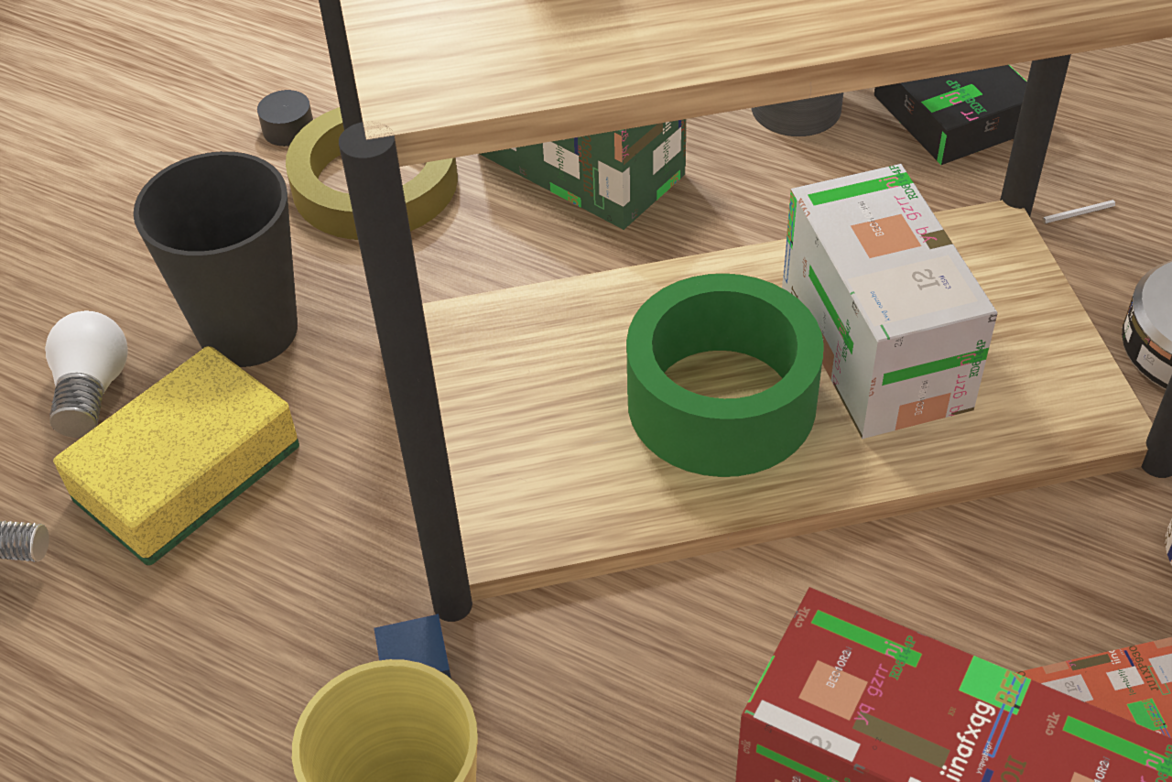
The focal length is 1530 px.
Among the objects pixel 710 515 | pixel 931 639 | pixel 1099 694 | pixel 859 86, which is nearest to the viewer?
pixel 931 639

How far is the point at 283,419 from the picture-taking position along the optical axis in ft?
2.701

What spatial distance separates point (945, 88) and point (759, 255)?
0.185 meters

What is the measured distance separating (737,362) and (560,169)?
0.184 m

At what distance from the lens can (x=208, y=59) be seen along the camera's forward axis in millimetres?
1079

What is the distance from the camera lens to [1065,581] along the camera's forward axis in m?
0.774

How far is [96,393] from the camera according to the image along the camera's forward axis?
846mm

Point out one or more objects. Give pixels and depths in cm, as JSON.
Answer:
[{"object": "cup", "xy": [234, 279], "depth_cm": 82.4}]

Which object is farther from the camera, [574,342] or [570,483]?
[574,342]

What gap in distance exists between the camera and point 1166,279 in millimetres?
860

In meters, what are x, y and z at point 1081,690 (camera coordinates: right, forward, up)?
(0.231, 0.715, -0.140)

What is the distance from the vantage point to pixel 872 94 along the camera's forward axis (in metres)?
1.028

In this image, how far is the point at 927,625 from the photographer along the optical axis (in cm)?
76.0

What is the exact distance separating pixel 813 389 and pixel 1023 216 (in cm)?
22.4

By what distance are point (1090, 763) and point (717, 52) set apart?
0.281 m

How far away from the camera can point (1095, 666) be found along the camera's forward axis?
723 millimetres

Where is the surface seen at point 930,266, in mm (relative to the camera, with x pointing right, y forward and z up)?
(178, 792, 64)

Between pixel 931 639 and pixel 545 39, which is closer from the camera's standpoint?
pixel 931 639
